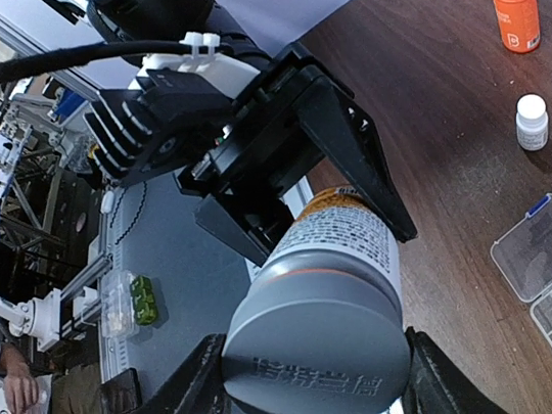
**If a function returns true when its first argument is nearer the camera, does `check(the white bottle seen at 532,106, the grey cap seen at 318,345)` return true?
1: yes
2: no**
2: no

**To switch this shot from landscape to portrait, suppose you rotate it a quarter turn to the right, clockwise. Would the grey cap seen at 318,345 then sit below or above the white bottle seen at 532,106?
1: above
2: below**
1: above

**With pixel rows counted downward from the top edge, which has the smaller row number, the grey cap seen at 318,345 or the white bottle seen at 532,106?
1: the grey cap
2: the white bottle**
2: the white bottle

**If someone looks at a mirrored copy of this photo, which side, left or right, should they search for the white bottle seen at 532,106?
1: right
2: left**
2: left

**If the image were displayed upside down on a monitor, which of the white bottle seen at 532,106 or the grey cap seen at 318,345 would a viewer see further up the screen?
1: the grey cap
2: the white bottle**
1: the grey cap

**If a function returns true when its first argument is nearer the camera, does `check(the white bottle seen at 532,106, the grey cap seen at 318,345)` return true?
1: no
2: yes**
1: no

